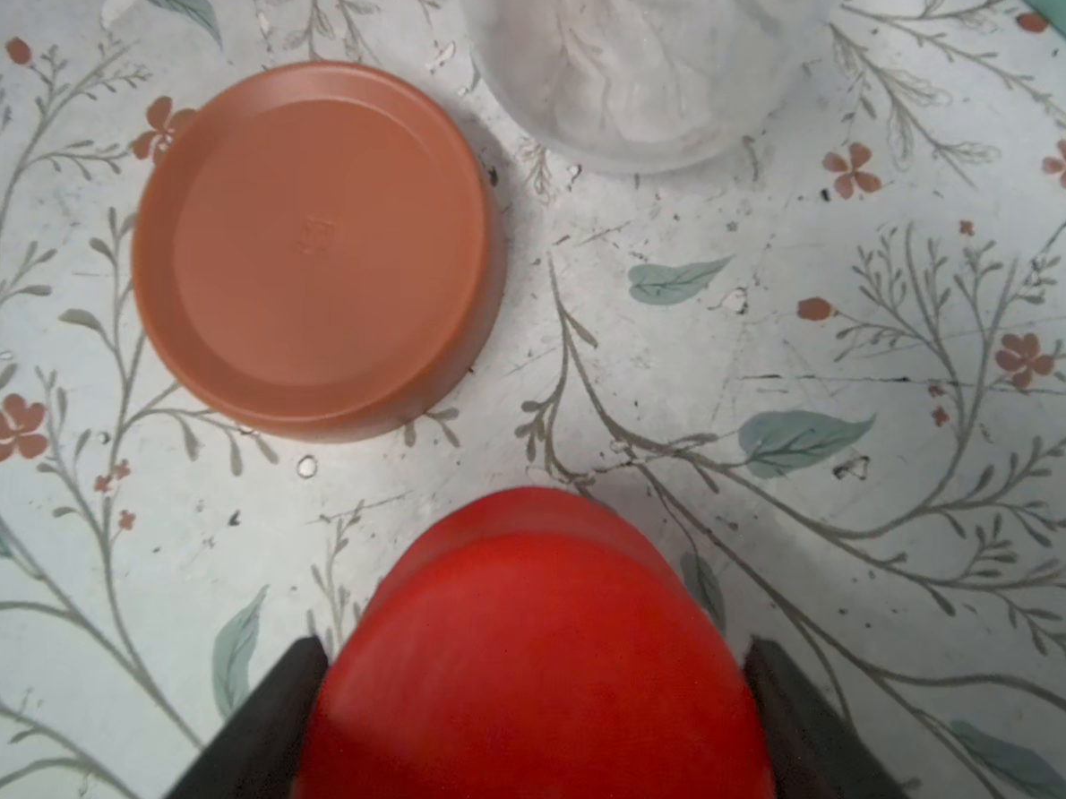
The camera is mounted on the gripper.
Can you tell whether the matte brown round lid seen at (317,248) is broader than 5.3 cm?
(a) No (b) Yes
b
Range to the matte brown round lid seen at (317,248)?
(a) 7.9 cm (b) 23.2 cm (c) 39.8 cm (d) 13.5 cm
d
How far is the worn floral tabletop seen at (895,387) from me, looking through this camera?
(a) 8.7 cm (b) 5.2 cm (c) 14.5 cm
c
